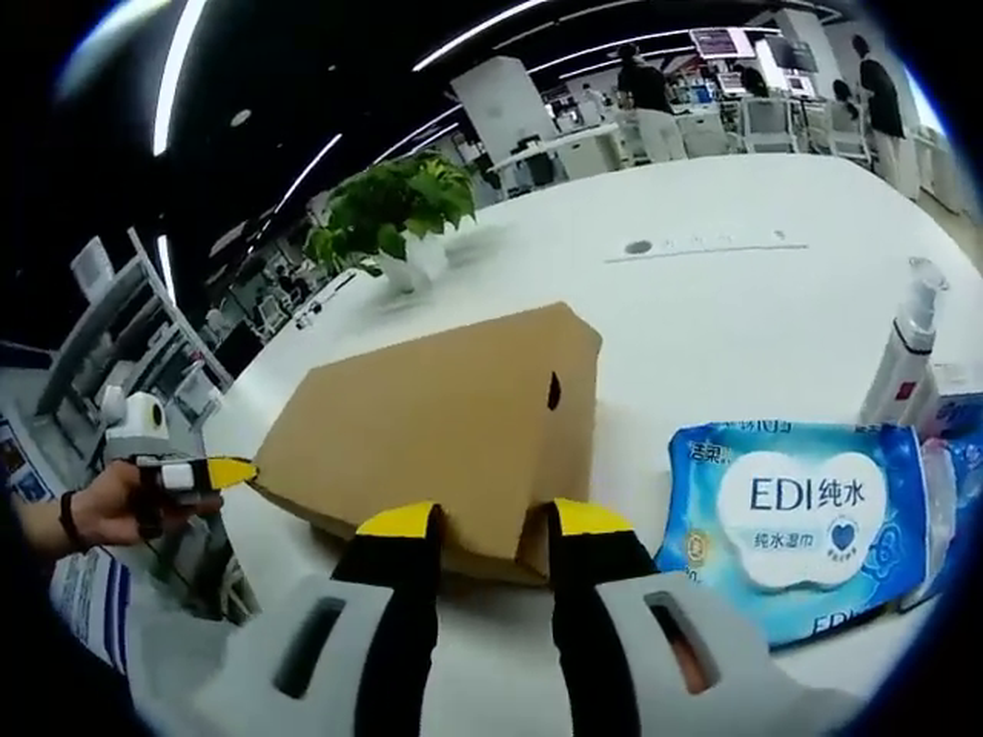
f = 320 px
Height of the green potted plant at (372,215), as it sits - 25.1 cm
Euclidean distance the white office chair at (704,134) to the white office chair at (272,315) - 618.8 cm
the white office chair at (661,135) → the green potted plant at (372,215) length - 242.1 cm
